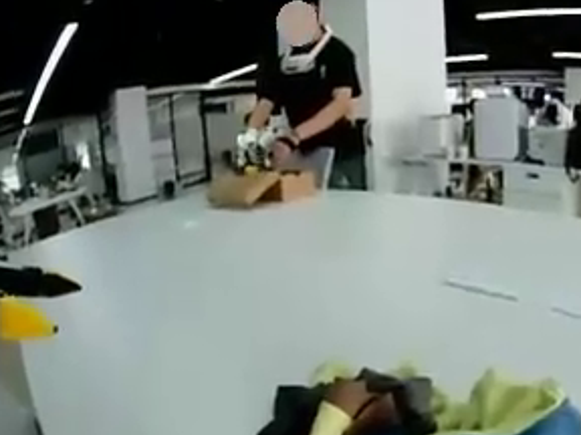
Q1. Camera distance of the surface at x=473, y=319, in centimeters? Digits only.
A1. 48.7

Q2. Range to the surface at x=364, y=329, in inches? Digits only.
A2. 19.9

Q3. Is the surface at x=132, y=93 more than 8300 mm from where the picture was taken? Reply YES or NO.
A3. NO

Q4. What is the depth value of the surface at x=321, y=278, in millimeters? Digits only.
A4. 699

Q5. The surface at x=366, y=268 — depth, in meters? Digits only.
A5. 0.716

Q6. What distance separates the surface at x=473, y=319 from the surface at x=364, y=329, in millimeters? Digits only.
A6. 139

